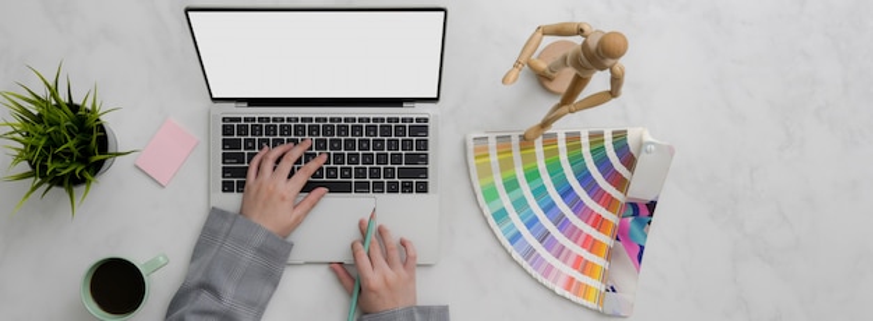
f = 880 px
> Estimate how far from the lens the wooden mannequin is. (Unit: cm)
Maybe 97.9cm.
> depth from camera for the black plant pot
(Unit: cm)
111.8cm.
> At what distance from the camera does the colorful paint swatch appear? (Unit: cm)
The depth is 116.8cm.
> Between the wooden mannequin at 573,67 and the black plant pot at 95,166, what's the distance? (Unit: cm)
It's about 61.1cm.
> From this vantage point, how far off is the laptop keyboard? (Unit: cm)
I'd estimate 114.6cm.
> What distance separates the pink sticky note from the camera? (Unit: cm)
It's roughly 116.9cm from the lens.
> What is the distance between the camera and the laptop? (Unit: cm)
Approximately 114.4cm.
